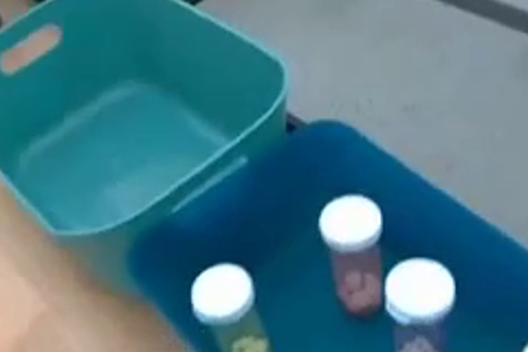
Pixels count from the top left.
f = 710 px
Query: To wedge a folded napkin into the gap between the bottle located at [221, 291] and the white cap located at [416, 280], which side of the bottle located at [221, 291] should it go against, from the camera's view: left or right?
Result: right
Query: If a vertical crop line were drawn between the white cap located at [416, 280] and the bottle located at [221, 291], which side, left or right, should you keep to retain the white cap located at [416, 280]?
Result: right
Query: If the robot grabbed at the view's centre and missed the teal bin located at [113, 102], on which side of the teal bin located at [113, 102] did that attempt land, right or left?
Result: right
